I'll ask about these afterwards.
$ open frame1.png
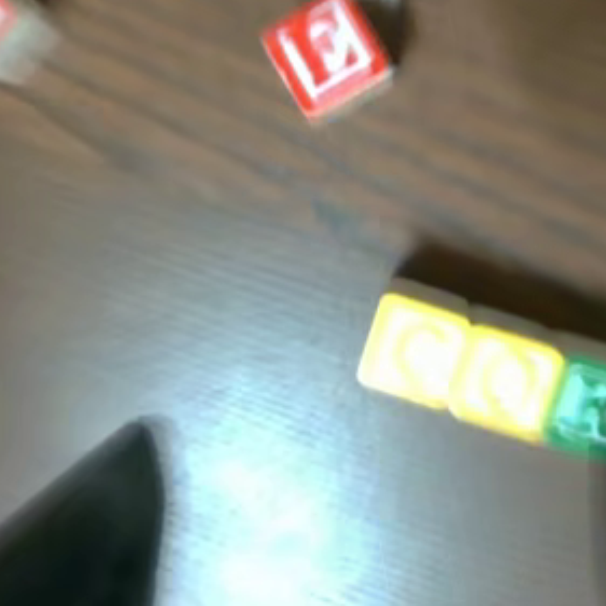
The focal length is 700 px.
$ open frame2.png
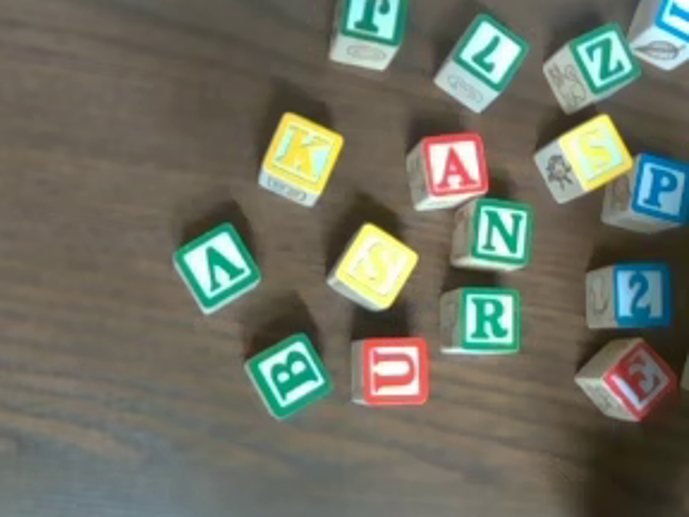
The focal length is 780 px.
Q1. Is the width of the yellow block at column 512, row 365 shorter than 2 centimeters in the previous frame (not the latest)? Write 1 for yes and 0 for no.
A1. 0

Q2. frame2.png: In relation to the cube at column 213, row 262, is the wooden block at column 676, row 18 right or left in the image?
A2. right

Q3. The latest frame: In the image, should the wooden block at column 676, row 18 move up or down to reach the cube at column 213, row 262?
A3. down

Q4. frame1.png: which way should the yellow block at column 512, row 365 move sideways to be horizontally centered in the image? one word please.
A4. left

